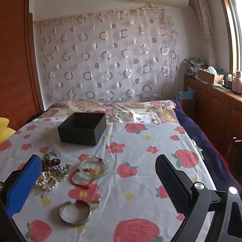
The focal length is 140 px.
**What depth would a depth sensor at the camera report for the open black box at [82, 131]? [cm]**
I'd say 40cm.

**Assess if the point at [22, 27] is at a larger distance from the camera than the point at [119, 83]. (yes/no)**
No

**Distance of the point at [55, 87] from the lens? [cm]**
About 218cm.

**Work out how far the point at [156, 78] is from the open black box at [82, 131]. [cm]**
About 199cm, straight-line.

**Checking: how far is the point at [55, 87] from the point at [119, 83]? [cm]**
I'd say 111cm.

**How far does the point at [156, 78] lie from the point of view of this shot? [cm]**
The depth is 213cm.

